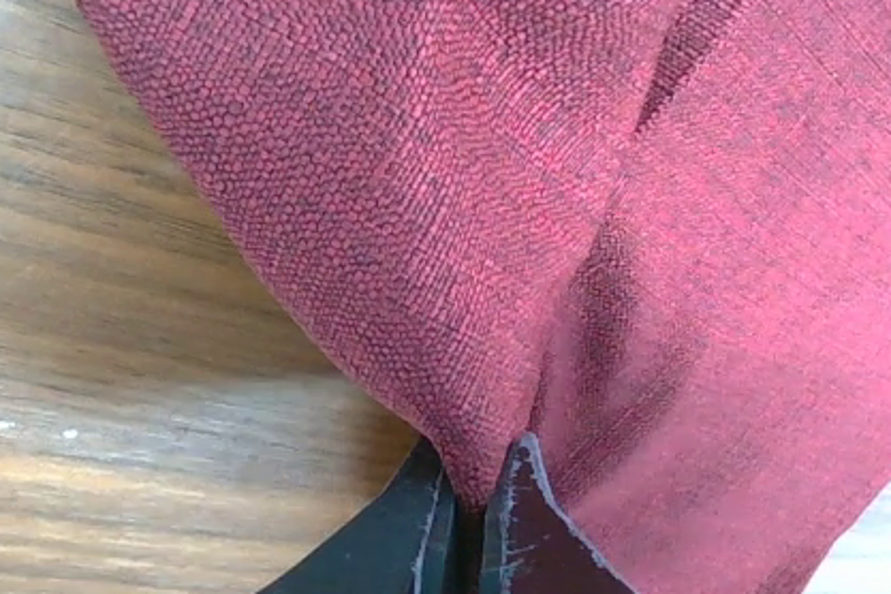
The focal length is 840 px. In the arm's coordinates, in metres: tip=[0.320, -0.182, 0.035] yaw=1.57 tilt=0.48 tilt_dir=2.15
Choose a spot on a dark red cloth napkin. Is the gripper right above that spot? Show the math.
Dark red cloth napkin: pixel (582, 103)
Going straight down, the gripper lands at: (437, 372)
Error right in the image ≈ 0.018 m
Error up in the image ≈ 0.060 m
Image right, in the arm's axes = (cos(yaw), sin(yaw)) = (cos(1.57), sin(1.57)) = (0.001, 1.000)
Image up, in the arm's axes = (-sin(yaw), cos(yaw)) = (-1.000, 0.001)
Move = error right × image right + error up × image up = 0.018 × (0.001, 1.000) + 0.060 × (-1.000, 0.001) = (-0.060, 0.018) m
Goal = tip + move = (0.320, -0.182) + (-0.060, 0.018) = (0.260, -0.164) m
Length of the move = √((-0.060)² + 0.018²) = 0.063 m
Lined up (within 0.02 m)? 0.063 ≥ 0.02, so no
